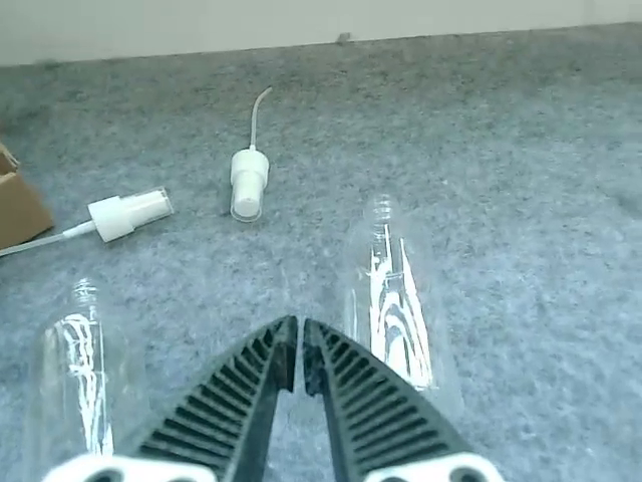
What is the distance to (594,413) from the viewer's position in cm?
17.7

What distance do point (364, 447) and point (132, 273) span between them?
195mm

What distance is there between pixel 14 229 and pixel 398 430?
253 millimetres

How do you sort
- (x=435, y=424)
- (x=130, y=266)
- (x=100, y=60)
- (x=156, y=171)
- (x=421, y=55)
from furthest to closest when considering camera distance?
(x=100, y=60), (x=421, y=55), (x=156, y=171), (x=130, y=266), (x=435, y=424)

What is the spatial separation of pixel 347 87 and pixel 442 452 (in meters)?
0.310

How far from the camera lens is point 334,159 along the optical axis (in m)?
0.293

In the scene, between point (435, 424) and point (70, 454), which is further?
point (70, 454)

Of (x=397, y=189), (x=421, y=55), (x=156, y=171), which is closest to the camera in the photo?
(x=397, y=189)

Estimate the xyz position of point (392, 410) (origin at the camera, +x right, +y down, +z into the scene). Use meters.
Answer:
(0.012, 0.034, 0.090)

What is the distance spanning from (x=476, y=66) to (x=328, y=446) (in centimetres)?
30.3

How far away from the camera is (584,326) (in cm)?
20.2

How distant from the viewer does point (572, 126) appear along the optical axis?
0.299 m

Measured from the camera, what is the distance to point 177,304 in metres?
0.225

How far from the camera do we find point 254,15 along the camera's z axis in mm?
387

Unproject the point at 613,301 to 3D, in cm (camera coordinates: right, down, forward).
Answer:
(13.0, 2.8, 20.9)

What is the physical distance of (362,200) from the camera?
26.5cm

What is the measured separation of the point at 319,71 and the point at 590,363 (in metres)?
0.284

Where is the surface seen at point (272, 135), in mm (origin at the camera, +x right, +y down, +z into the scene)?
(-42, -74, 315)

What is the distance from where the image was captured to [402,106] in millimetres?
327

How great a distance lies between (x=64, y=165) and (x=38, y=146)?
38mm

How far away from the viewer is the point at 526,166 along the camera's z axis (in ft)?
0.905

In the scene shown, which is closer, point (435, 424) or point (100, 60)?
point (435, 424)

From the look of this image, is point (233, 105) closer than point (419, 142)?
No
